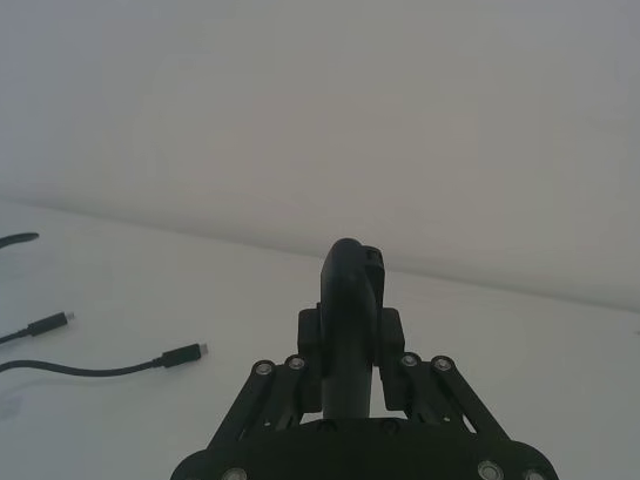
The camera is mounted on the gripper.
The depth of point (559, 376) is thirty centimetres.
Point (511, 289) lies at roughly forty-five centimetres from the camera.
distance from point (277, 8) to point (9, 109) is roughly forty-five centimetres
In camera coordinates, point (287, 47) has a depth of forty-four centimetres.
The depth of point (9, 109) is sixty-four centimetres.
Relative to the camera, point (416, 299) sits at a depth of thirty-eight centimetres.
